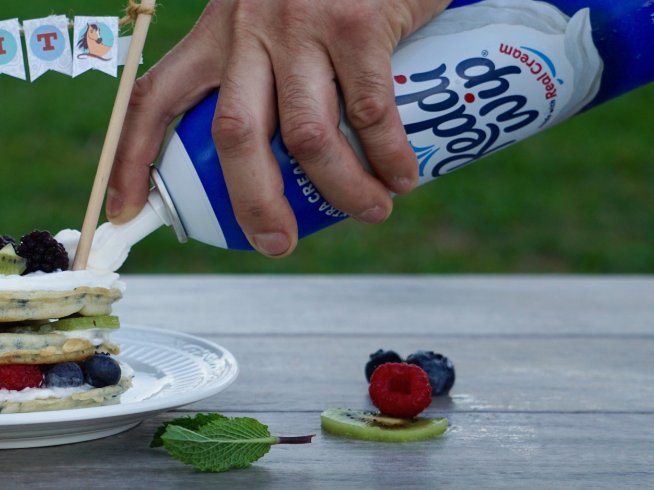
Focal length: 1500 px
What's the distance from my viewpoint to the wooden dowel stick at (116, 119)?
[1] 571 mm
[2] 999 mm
[1]
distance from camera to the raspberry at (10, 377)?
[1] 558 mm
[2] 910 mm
[1]
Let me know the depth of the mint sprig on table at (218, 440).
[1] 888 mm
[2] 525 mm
[2]
